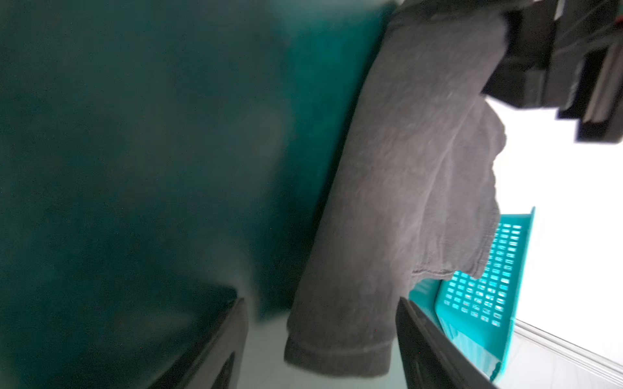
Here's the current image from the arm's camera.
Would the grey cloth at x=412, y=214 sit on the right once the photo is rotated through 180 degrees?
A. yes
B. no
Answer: B.
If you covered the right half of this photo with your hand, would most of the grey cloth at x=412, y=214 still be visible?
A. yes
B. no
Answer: B.
